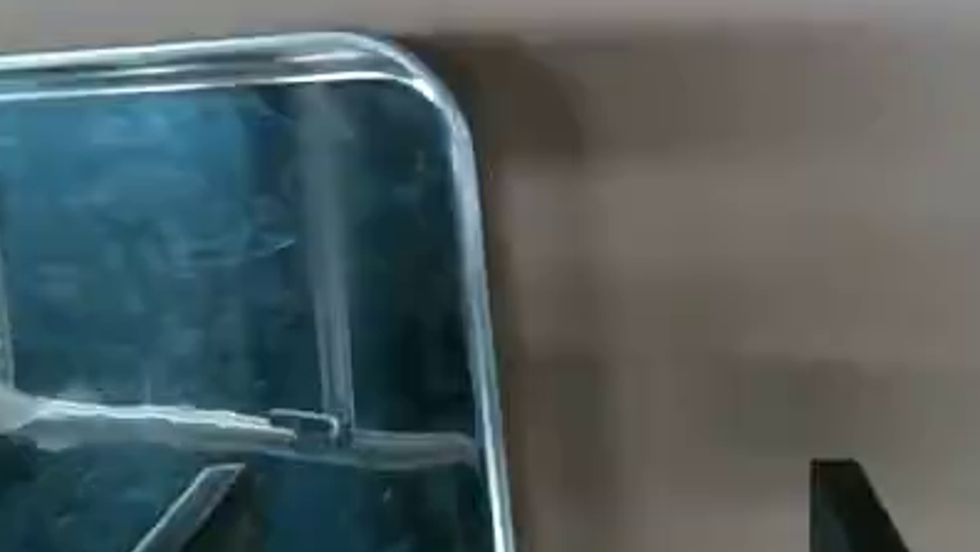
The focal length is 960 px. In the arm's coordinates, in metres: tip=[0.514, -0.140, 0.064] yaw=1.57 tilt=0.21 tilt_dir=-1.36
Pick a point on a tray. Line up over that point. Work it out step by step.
Tray: pixel (214, 241)
Spot straight below the gripper: (608, 344)
Gap right in the picture ≈ -0.092 m
Gap up in the picture ≈ 0.020 m
Picture right, in the arm's axes = (cos(yaw), sin(yaw)) = (cos(1.57), sin(1.57)) = (0.001, 1.000)
Picture up, in the arm's axes = (-sin(yaw), cos(yaw)) = (-1.000, 0.001)
Move = gap right × picture right + gap up × picture up = -0.092 × (0.001, 1.000) + 0.020 × (-1.000, 0.001) = (-0.020, -0.092) m
New position = tip + move = (0.514, -0.140) + (-0.020, -0.092) = (0.494, -0.232) m
Length of the move = √((-0.020)² + (-0.092)²) = 0.094 m
Already lined up (within 0.02 m)? 0.094 ≥ 0.02, so no
